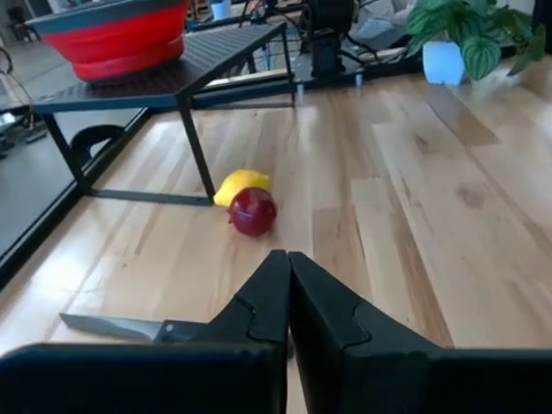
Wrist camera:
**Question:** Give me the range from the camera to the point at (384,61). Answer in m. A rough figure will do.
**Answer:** 0.72 meters

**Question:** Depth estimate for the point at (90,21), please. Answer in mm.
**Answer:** 364 millimeters

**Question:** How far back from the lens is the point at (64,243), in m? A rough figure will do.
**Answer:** 0.43 meters

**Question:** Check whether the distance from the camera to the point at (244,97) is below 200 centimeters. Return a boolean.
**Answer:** true

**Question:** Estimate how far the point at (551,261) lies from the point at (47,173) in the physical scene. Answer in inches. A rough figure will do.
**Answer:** 129 inches

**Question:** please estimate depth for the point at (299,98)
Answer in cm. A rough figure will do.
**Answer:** 72 centimeters

